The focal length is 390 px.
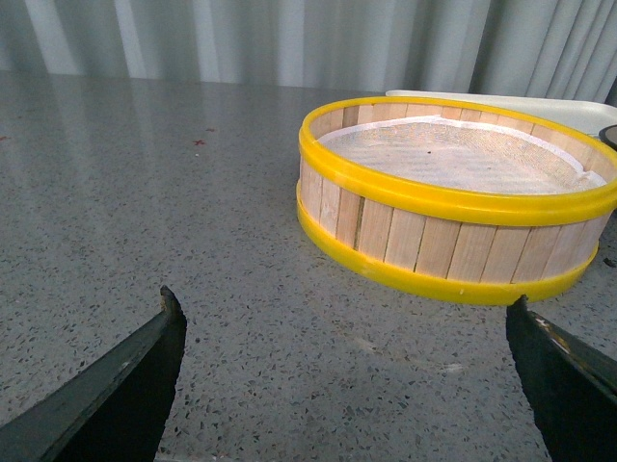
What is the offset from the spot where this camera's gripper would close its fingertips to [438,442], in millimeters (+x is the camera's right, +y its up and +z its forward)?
(41, -58, 44)

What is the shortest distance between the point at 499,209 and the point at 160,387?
0.551 ft

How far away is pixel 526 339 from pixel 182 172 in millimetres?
326

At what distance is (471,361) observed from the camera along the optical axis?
18.1cm

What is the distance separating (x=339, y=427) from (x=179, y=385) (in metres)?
0.069

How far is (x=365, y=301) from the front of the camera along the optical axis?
0.704 feet

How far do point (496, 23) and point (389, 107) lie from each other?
47.1 cm

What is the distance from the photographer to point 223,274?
22.9 centimetres

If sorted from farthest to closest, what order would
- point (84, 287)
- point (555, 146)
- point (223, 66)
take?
point (223, 66) → point (555, 146) → point (84, 287)

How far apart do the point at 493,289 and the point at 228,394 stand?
0.483 ft

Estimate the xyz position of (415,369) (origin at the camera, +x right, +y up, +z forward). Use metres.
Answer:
(0.049, -0.061, 0.176)

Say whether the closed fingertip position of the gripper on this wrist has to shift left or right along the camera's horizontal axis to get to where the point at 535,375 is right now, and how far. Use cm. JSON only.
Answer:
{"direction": "right", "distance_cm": 4.3}

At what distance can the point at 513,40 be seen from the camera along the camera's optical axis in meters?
0.659

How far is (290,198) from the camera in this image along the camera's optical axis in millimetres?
319

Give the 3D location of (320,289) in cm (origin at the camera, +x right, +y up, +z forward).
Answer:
(0.7, -3.0, 22.2)

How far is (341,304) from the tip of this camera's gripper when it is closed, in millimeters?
111

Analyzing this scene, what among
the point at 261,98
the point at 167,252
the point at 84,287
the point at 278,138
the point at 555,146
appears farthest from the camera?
the point at 261,98

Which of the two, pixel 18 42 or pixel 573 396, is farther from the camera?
pixel 18 42

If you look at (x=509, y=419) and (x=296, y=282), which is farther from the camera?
(x=296, y=282)

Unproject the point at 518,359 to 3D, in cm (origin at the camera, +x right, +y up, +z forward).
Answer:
(5.2, -3.0, 9.4)

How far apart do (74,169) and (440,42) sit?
0.622 meters

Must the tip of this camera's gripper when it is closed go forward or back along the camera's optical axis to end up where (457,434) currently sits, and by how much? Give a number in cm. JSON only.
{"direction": "forward", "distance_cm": 4.7}

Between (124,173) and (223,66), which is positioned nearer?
(124,173)

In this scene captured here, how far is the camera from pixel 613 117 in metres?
0.646

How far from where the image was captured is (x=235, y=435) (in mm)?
146

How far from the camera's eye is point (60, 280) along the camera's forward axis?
21.8 cm

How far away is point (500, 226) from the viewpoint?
0.628 ft
